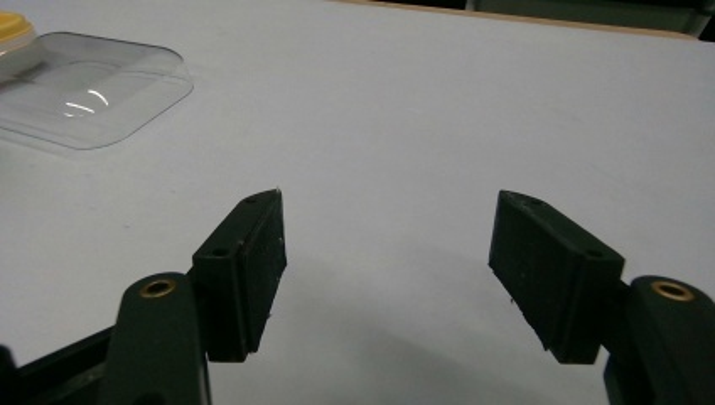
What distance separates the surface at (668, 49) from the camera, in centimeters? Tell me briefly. The estimated depth of the surface at (668, 49) from the camera is 35.3 centimeters.
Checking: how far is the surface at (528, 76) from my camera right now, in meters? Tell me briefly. The surface at (528, 76) lies at roughly 0.315 meters from the camera.
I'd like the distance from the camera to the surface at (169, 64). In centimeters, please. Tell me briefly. The camera is separated from the surface at (169, 64) by 31.2 centimeters.
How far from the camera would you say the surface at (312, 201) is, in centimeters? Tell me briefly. In camera coordinates, the surface at (312, 201) has a depth of 20.9 centimeters.
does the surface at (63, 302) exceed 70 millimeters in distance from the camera yes
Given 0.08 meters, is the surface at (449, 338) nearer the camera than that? no
